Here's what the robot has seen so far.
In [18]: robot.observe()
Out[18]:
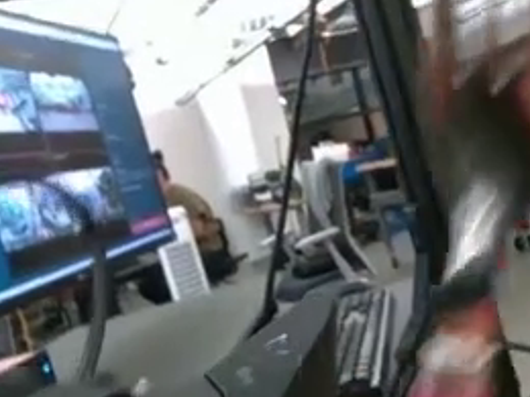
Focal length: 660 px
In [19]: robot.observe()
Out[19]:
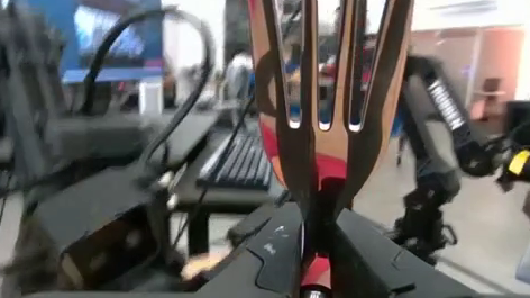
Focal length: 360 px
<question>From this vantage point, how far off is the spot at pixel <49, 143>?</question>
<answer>approximately 22 cm</answer>
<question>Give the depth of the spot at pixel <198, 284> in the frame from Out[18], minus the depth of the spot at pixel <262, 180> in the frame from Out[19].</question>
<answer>214 cm</answer>
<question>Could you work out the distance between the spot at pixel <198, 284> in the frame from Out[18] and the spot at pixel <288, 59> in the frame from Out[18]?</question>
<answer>approximately 260 cm</answer>
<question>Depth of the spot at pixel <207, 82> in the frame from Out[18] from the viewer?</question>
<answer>approximately 493 cm</answer>
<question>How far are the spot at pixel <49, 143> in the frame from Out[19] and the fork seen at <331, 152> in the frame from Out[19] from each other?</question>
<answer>approximately 19 cm</answer>
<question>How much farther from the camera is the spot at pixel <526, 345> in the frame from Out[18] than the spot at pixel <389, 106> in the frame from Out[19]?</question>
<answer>277 cm</answer>
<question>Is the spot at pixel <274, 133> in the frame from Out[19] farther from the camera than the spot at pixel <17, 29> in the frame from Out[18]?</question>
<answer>no</answer>
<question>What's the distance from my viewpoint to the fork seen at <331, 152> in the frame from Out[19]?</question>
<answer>approximately 9 cm</answer>
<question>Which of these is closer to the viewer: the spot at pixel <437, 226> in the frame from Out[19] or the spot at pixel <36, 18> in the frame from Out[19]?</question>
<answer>the spot at pixel <36, 18> in the frame from Out[19]</answer>
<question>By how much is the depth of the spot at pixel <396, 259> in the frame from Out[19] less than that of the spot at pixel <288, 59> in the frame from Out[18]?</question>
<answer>496 cm</answer>
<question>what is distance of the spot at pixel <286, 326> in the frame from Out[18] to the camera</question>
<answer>approximately 9 cm</answer>
